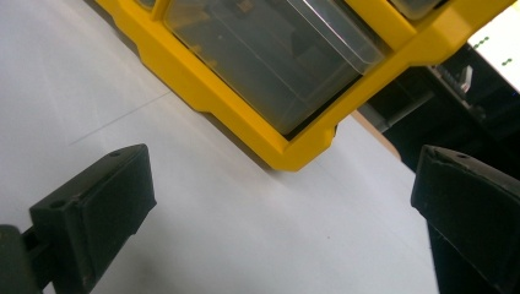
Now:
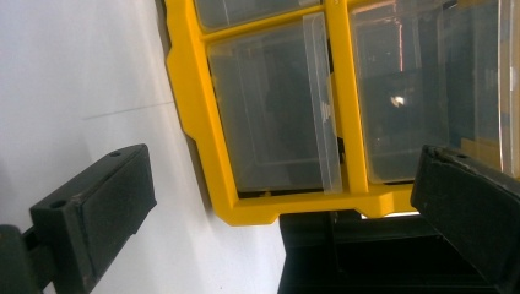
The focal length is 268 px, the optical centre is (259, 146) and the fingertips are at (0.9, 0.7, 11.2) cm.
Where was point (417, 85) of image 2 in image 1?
out of view
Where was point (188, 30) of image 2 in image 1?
[134, 20]
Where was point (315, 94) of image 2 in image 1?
out of view
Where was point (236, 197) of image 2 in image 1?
[283, 141]
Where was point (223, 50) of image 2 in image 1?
[189, 16]
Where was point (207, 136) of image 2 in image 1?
[218, 103]
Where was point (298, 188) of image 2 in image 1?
[338, 91]
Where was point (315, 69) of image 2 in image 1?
out of view
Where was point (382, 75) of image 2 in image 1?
out of view
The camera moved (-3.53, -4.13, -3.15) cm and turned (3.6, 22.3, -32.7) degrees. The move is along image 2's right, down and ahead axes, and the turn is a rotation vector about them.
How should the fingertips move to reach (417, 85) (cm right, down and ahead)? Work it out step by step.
Match in image 1: out of view, so can't triangulate
Depth by eye ≈ 16.1 cm
Right of the camera ≈ 9.6 cm
Down from the camera ≈ -3.8 cm
From the fingertips = (right, down, depth) - fingertips = (9.6, -3.8, 16.1) - (0.9, 0.7, 11.2) = (8.7, -4.5, 4.9) cm
Between the fingers? no
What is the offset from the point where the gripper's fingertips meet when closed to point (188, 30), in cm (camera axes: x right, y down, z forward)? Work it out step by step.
Match in image 1: (134, 20)
Lens distortion: small
Without the rotation = (134, 20) rotated by (-3.6, -22.3, 32.7) degrees = (102, -75)
Shift in y = -75 - 30 = -105 px
Pixels from centre = -75 - 146 = -221 px
Depth = (focal length × move down - pixels from centre × move ahead) / shift = (268 × (-4.13) - (-221) × (-3.15)) / (-105) = (-1106.84 - 696.15) / (-105) = -1802.99 / (-105) = 17.2 cm
Right of the camera ≈ -4.6 cm
Down from the camera ≈ -7.6 cm
From the fingertips = (right, down, depth) - fingertips = (-4.6, -7.6, 17.2) - (0.9, 0.7, 11.2) = (-5.5, -8.3, 6.0) cm
Between the fingers? no
